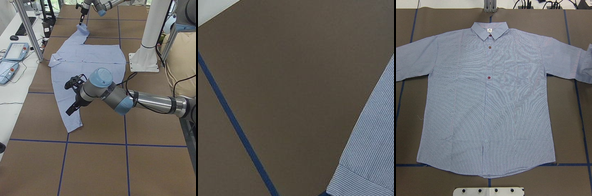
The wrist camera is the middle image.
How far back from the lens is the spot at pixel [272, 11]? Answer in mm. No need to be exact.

The camera is 628 millimetres from the spot at pixel [272, 11].

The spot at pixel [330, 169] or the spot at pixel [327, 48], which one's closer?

It's the spot at pixel [330, 169].

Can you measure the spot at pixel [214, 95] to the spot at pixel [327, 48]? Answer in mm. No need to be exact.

About 213 millimetres apart.

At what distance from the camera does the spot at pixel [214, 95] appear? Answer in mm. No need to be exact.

588 millimetres or so.

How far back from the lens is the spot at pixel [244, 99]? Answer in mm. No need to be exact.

It's about 571 millimetres away.

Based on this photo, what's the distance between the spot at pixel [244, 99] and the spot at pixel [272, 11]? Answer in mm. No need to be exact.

Straight line: 181 millimetres.

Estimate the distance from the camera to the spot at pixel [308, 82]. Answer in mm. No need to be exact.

The spot at pixel [308, 82] sits about 556 millimetres away.

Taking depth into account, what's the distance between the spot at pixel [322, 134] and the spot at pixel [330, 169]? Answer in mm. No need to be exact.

Best guess: 54 millimetres.

